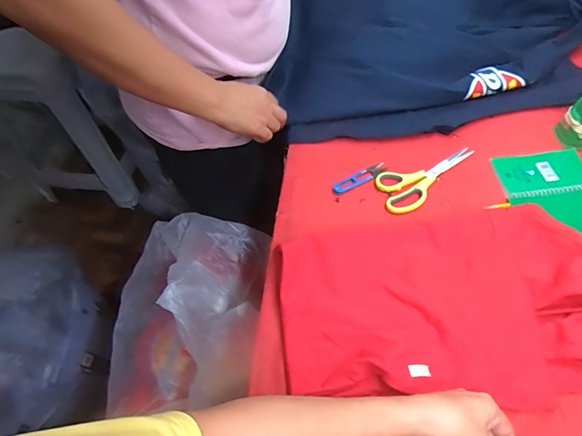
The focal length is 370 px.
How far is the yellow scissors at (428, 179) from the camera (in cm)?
61.0
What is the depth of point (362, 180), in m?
0.614
